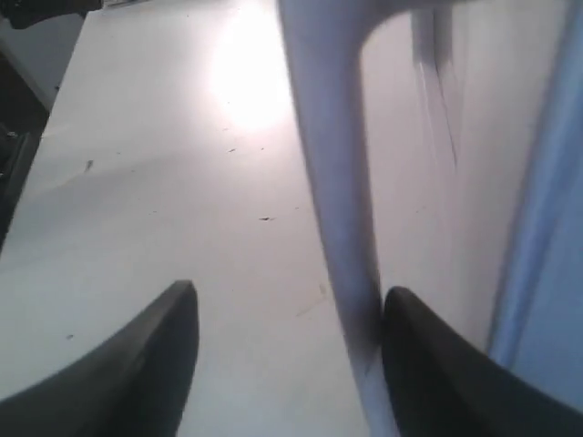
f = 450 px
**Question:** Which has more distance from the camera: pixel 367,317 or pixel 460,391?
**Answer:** pixel 367,317

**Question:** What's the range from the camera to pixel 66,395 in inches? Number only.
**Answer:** 2.6

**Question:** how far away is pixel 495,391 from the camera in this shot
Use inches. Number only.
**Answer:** 2.9

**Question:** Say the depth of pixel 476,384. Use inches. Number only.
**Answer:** 3.0

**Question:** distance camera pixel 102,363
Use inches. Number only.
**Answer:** 3.0

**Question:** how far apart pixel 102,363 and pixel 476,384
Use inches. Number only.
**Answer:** 2.5

